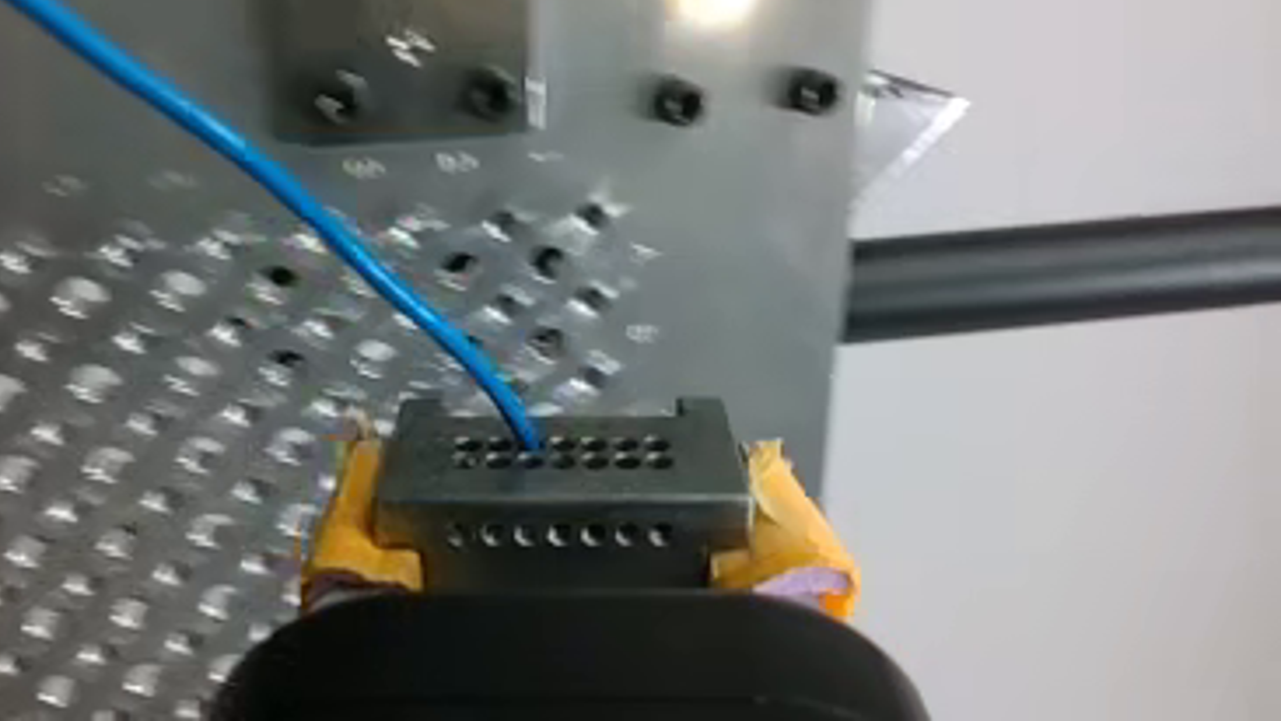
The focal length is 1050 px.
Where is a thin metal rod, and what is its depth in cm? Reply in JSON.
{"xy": [1006, 278], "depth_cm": 29.0}
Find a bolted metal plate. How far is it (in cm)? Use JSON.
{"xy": [92, 344], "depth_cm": 22.9}
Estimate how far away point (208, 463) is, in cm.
24.3
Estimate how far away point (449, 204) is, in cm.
23.0
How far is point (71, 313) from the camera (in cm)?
22.6
